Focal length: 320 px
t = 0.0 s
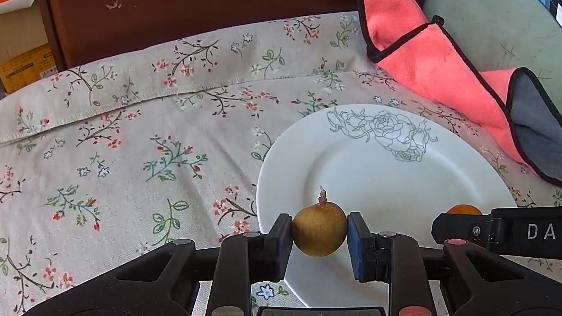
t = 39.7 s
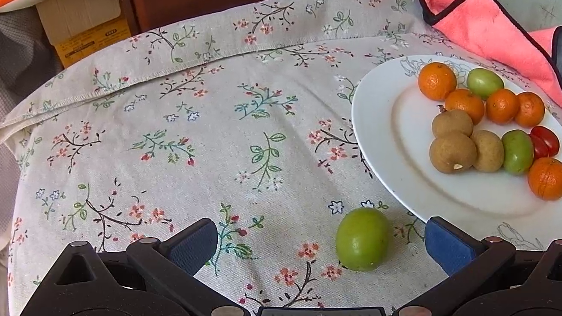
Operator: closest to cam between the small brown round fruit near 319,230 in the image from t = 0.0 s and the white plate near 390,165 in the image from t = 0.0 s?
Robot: Of the small brown round fruit near 319,230 in the image from t = 0.0 s and the white plate near 390,165 in the image from t = 0.0 s, nearest the camera position is the small brown round fruit.
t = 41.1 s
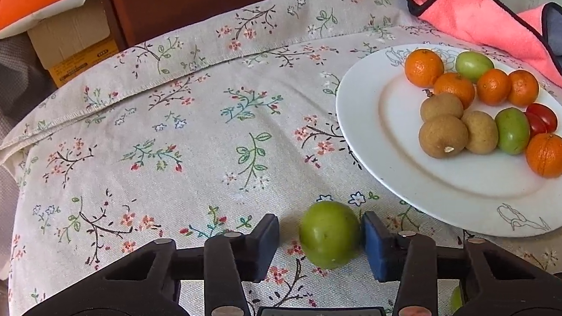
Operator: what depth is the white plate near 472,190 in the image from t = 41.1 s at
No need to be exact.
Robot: The picture puts the white plate near 472,190 in the image from t = 41.1 s at a depth of 176 millimetres.
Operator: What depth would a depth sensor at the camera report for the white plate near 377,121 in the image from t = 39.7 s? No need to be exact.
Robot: The depth of the white plate near 377,121 in the image from t = 39.7 s is 220 millimetres.
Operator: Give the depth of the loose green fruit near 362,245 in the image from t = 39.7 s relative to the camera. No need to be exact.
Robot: The depth of the loose green fruit near 362,245 in the image from t = 39.7 s is 148 millimetres.
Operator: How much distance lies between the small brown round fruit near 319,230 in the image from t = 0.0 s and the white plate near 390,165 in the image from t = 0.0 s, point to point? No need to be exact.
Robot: The estimated distance from the white plate near 390,165 in the image from t = 0.0 s to the small brown round fruit near 319,230 in the image from t = 0.0 s is 124 millimetres.
